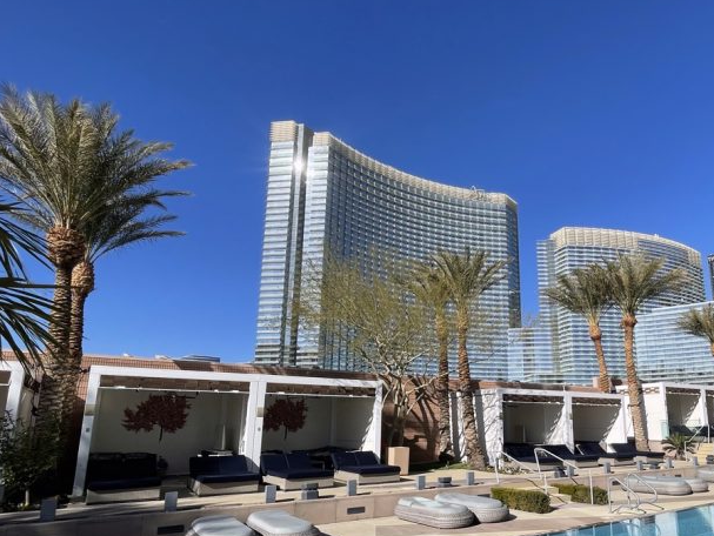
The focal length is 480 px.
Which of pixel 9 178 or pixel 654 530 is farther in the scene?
pixel 9 178

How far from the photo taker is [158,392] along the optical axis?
1572 centimetres

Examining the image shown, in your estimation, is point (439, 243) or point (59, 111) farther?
point (439, 243)

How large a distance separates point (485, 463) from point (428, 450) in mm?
2548

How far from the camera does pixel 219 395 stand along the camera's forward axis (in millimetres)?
16444

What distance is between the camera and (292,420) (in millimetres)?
17587

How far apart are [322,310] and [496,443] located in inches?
350

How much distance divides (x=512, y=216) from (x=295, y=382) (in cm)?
5104

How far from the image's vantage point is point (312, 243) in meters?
48.5

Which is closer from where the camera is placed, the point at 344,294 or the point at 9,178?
the point at 9,178

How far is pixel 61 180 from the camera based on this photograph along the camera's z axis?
40.9 ft

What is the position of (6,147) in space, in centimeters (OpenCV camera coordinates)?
(-729, -243, 1245)

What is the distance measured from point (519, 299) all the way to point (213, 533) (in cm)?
3505

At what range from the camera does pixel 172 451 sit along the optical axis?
1581cm

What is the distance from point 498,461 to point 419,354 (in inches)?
221

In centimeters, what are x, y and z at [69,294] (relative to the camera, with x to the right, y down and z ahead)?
(-625, 74, 1233)

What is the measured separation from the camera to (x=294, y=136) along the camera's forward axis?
59986 millimetres

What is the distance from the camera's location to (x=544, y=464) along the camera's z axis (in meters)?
15.4

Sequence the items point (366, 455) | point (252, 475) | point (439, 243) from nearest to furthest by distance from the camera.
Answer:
point (252, 475) → point (366, 455) → point (439, 243)

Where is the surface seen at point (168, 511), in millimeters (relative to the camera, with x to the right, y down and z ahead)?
(-3361, 4568, 9197)

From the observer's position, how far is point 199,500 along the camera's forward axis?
11.0 meters

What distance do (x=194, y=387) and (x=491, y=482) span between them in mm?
8879

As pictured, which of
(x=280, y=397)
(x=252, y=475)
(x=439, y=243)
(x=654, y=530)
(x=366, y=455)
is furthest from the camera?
(x=439, y=243)
